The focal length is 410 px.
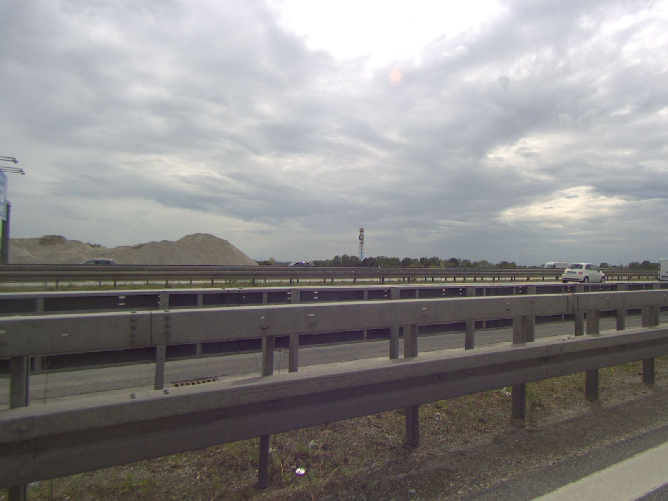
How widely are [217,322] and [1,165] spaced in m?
40.8

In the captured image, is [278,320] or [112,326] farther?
[278,320]

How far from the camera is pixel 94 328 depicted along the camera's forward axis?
8045mm

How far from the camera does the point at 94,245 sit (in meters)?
78.7

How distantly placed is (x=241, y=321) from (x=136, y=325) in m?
2.07

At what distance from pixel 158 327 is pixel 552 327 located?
839 cm

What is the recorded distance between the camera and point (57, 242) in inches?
2954

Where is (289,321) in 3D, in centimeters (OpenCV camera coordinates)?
(-99, 153, 924)

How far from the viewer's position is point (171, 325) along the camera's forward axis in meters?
8.49

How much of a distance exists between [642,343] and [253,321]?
7.07 m

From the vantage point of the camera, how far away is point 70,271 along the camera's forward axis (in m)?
16.7

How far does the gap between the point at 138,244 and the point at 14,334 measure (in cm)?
7627

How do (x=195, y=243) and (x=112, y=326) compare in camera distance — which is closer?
(x=112, y=326)

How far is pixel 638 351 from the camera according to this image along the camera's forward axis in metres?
4.41

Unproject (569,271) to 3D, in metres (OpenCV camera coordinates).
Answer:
(15.91, 1.35, 27.19)

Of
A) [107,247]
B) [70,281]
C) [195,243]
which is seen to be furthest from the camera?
[195,243]

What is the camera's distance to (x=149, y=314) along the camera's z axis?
3.81 meters

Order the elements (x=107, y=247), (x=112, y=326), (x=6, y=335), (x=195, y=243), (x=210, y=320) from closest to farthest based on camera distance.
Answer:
(x=6, y=335) < (x=112, y=326) < (x=210, y=320) < (x=107, y=247) < (x=195, y=243)

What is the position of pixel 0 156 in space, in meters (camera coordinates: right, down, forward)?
(-27.05, -7.33, 34.46)

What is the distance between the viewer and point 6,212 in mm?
43598

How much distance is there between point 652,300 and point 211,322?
7.76m

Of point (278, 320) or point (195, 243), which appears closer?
point (278, 320)

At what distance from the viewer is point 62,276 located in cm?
1649
